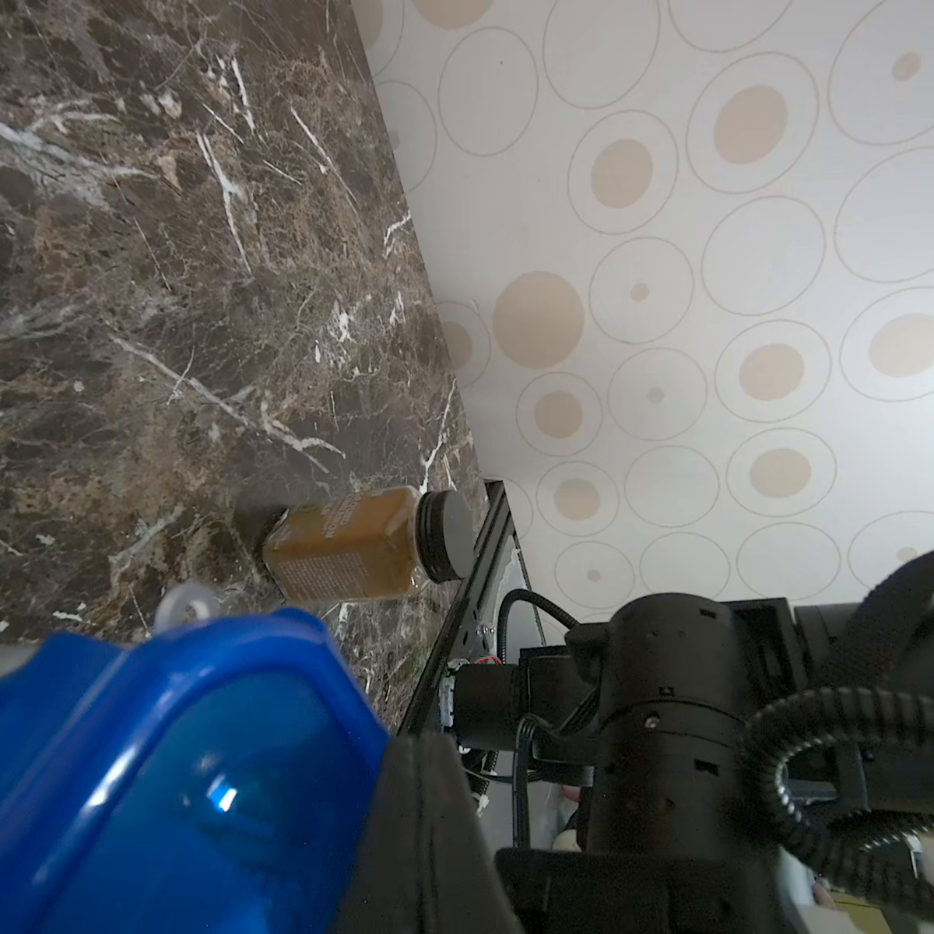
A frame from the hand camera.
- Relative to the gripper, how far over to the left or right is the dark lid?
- Roughly 1.5cm right for the dark lid.
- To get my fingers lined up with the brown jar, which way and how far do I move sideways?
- About 2.3cm left.
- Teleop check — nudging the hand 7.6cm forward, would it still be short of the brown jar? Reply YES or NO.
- YES
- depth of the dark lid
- That's 24.7cm.
